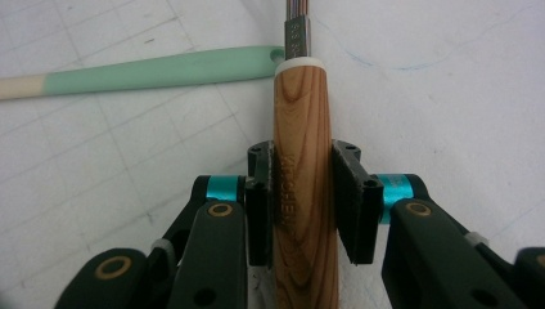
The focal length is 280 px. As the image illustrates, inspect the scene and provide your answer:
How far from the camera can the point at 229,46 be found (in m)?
0.128

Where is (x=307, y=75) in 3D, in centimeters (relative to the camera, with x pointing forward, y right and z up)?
(9.0, 1.1, 2.5)

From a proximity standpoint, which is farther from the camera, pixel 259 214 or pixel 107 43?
pixel 107 43

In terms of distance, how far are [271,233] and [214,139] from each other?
5.4 cm

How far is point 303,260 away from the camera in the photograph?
0.077 m

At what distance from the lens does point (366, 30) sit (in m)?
0.132

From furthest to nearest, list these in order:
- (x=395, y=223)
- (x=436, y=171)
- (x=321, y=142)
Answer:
(x=436, y=171) → (x=321, y=142) → (x=395, y=223)

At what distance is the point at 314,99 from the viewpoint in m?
0.088

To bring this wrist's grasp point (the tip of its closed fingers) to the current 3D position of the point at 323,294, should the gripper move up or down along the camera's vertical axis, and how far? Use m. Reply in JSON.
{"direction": "down", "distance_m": 0.032}

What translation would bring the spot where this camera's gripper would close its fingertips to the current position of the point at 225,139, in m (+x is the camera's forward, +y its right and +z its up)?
(0.003, -0.028, 0.012)

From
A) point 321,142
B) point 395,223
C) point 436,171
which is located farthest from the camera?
point 436,171

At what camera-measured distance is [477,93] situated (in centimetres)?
12.4

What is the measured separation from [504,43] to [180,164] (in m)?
0.159

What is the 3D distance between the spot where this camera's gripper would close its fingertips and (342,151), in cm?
3.1

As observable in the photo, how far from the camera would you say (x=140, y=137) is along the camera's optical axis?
0.115 m

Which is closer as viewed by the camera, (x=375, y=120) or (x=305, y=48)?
(x=305, y=48)

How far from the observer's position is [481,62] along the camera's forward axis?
0.129 metres

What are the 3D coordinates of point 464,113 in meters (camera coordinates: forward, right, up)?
(0.121, 0.084, 0.017)

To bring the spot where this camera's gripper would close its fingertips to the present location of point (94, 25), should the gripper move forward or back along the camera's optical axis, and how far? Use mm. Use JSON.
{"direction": "forward", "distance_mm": 18}

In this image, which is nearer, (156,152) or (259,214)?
(259,214)

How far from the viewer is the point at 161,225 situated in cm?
10.5

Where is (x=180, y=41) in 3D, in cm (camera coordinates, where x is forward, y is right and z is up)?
(12.9, -4.3, 5.2)

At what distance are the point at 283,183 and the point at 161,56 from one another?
8.7 cm

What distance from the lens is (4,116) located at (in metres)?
0.116

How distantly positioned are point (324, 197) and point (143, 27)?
0.379 ft

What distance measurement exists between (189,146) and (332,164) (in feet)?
0.195

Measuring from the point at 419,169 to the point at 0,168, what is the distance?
16.8 centimetres
